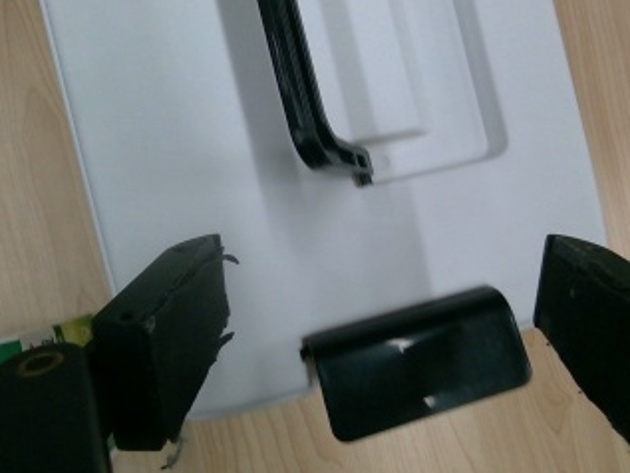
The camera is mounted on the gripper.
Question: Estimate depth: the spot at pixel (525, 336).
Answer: approx. 11.7 inches

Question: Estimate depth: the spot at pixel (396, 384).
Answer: approx. 5.1 inches

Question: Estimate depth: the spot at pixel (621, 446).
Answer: approx. 11.9 inches

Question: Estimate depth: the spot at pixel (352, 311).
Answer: approx. 5.6 inches

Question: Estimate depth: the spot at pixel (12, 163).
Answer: approx. 10.8 inches

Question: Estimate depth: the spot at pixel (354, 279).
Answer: approx. 5.7 inches

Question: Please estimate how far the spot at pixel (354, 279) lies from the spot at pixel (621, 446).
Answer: approx. 11.9 inches

